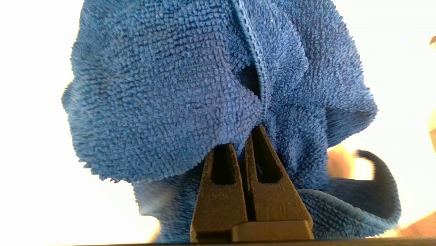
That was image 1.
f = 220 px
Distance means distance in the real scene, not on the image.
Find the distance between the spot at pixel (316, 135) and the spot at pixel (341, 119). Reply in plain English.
It's about 1.9 cm.
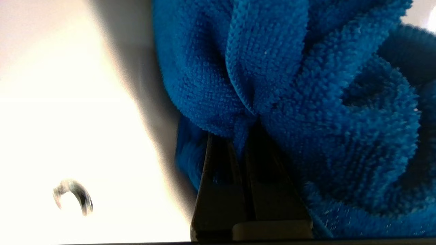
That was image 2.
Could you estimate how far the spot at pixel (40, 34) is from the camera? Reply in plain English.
I'd estimate 11.6 cm.
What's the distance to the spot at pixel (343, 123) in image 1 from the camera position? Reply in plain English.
Roughly 12.7 cm from the viewpoint.
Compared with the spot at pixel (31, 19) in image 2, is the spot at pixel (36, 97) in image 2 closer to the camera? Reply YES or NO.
NO
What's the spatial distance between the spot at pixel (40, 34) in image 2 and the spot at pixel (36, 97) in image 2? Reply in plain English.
Best guess: 4.0 cm.
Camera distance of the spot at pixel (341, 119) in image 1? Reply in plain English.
The camera is 12.6 cm from the spot at pixel (341, 119) in image 1.
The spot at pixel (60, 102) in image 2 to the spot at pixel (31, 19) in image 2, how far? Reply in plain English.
roughly 4.8 cm
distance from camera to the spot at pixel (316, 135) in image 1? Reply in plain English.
It's 12.2 cm away.
